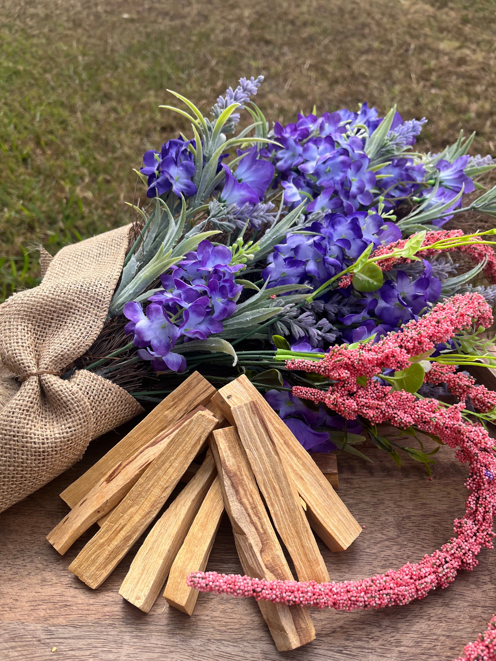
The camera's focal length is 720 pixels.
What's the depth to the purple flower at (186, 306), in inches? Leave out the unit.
12.9
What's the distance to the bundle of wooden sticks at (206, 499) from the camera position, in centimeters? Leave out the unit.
34.0
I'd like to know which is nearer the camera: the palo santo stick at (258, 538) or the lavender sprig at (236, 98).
palo santo stick
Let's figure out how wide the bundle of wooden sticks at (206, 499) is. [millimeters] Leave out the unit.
133
